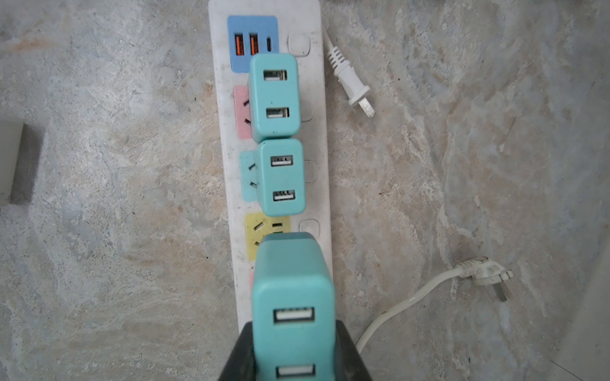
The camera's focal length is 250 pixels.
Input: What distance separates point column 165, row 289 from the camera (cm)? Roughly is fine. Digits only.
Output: 21
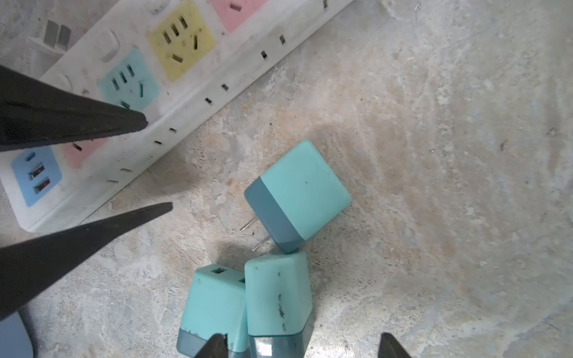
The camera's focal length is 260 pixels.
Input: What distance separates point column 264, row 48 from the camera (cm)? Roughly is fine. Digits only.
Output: 15
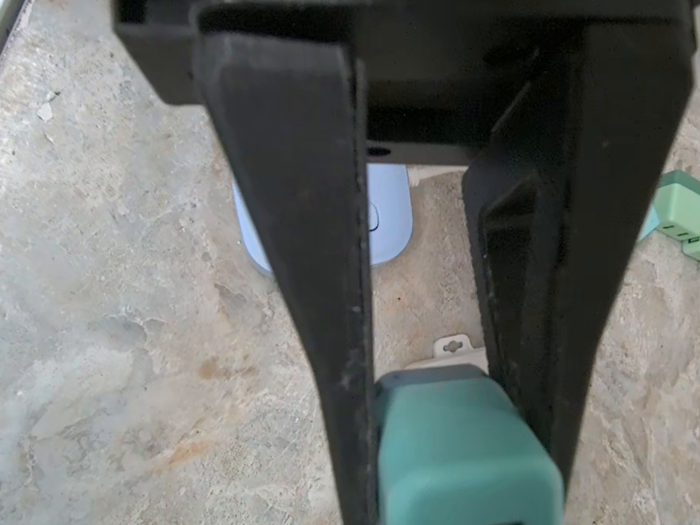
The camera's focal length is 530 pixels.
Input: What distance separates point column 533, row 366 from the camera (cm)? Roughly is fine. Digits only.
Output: 9
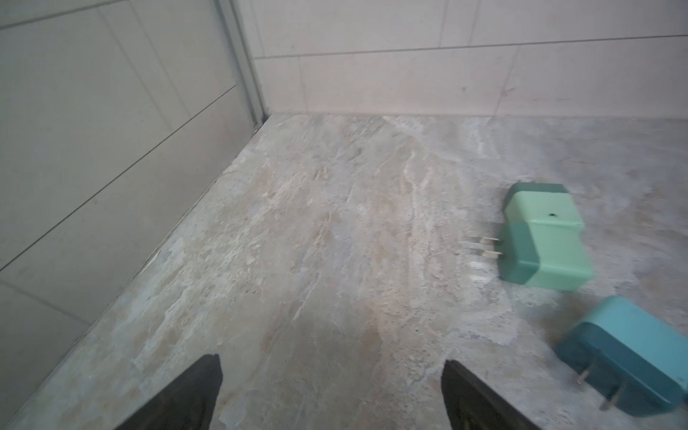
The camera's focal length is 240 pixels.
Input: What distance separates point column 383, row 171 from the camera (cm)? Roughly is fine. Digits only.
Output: 28
